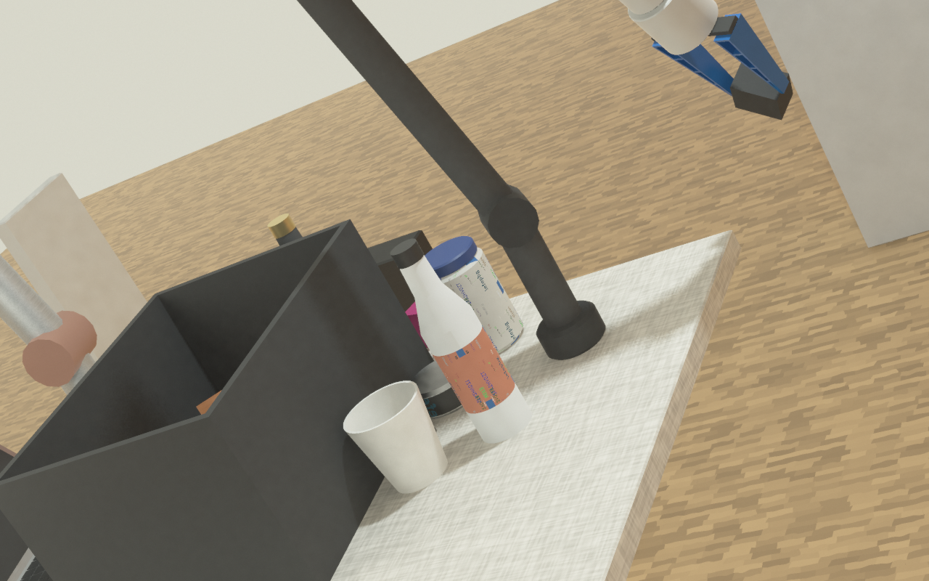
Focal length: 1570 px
1. What distance is the point at (742,114) from the camera at? (Unit: feet)
13.9
2. What distance is the block at (759,94) from the camera at? (Unit: feet)
5.5
3. What distance is the bottle at (463,350) from the camera at? (Unit: feet)
5.3
4. What distance is the cup at (398,438) from the camera at? (Unit: feet)
5.3
5. What distance is the point at (101,408) from the camera at? (Unit: feet)
5.9
